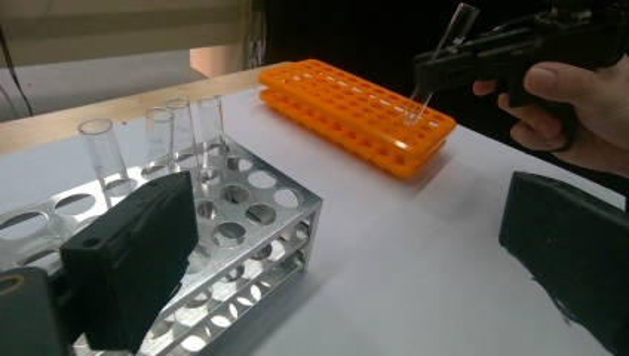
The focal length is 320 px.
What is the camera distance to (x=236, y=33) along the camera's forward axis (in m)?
1.754

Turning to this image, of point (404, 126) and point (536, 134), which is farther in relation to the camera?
point (404, 126)

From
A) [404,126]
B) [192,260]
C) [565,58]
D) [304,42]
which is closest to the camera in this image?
[192,260]

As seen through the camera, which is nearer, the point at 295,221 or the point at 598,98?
the point at 295,221

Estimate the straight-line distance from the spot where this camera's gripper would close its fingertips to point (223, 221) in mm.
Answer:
94

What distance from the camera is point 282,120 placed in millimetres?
435

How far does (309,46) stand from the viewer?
141.4cm

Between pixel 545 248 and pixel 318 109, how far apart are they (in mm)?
330

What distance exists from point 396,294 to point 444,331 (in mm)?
40

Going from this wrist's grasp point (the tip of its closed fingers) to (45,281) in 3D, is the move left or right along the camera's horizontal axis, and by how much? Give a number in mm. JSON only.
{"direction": "left", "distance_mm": 56}

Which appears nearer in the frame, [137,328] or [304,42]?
[137,328]

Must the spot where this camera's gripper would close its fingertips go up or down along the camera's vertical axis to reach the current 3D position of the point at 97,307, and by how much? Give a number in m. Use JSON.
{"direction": "down", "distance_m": 0.022}

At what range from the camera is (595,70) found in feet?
0.731

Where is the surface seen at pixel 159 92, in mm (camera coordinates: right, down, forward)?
(-235, -130, 487)

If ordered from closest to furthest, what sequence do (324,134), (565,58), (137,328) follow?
(137,328), (565,58), (324,134)

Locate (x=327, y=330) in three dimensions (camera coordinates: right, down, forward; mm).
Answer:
(9, 103, 218)

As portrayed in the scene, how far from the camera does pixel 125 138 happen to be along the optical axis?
1.139 ft

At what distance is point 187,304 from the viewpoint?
16.7 centimetres

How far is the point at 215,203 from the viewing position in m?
0.190

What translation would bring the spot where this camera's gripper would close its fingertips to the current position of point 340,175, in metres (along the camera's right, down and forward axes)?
(0.019, -0.005, 0.248)

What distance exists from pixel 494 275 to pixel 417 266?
70mm

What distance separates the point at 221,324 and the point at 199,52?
2246 mm

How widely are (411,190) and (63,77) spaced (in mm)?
2254

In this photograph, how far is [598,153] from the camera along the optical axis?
265 mm

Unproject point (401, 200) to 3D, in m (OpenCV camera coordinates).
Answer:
(0.092, 0.024, 0.342)

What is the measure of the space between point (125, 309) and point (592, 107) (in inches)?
11.50

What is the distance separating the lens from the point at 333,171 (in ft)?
1.195
